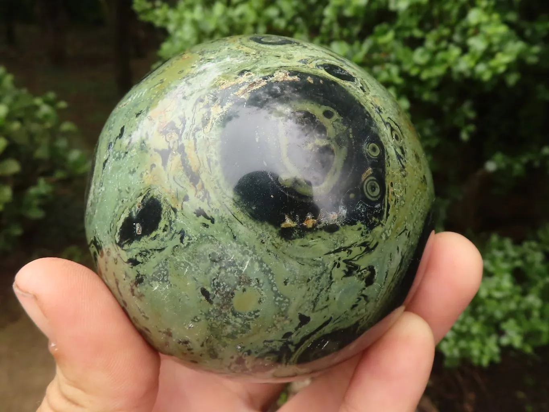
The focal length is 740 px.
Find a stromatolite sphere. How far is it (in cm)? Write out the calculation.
Location: (258, 206)
Opposite edges: (129, 93), (387, 324)
Span in pixels = √((387 - 129)² + (324 - 93)²) = 346 px
Physical span ≈ 7.7 cm
Depth = focal length · physical span / span in pixels = 740 · 7.7 / 346 = 16.5 cm
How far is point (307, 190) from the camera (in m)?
0.158
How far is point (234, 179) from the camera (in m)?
0.160
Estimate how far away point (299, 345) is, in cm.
16.8
